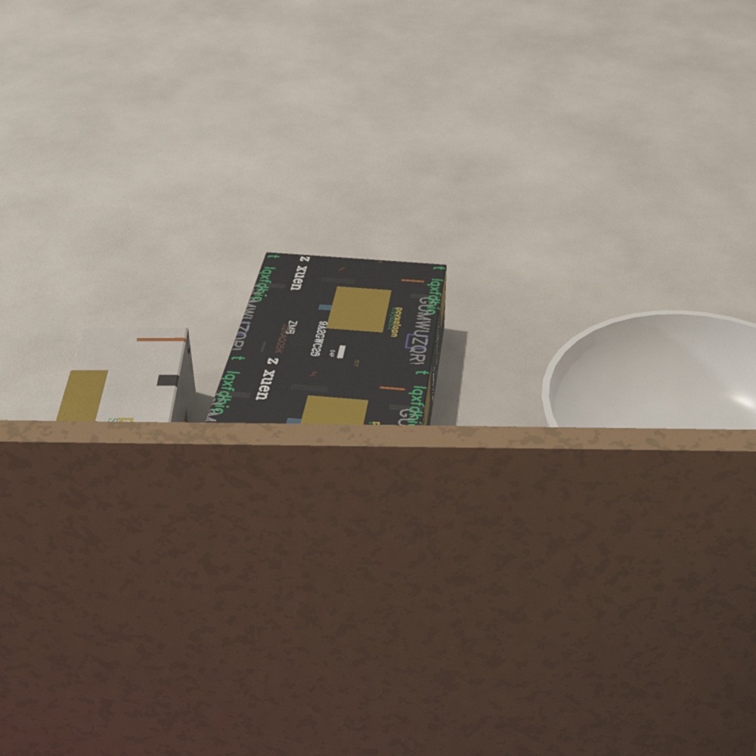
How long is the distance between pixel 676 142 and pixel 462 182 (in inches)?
5.56

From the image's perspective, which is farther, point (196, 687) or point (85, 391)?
point (85, 391)

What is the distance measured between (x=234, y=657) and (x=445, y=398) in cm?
32.5

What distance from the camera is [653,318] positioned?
1.885 feet

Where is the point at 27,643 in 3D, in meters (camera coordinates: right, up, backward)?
(-0.073, -0.056, -0.264)

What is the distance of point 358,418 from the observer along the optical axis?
51.1 cm

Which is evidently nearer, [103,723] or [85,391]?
[103,723]

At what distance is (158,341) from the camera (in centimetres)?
55.2

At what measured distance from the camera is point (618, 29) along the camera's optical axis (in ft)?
2.950

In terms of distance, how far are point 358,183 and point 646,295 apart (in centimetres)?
18.7

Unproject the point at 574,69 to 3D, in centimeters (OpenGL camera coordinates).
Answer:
(13.2, 20.7, -84.8)

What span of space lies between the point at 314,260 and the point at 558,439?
1.259 ft

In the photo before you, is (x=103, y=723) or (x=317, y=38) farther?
(x=317, y=38)

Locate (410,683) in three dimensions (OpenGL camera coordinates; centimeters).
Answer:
(0.7, -6.5, -26.9)

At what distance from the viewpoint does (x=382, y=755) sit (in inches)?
11.25

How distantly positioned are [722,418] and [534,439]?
35.7 cm

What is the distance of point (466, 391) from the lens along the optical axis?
584 mm

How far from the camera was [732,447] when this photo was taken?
22.6 centimetres

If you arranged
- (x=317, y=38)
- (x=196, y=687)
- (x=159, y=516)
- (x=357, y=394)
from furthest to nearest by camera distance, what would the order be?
1. (x=317, y=38)
2. (x=357, y=394)
3. (x=196, y=687)
4. (x=159, y=516)

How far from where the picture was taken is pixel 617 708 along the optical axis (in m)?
0.273

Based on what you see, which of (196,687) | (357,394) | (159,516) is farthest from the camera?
(357,394)

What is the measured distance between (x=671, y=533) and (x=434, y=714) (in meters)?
0.072

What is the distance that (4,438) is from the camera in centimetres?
22.8
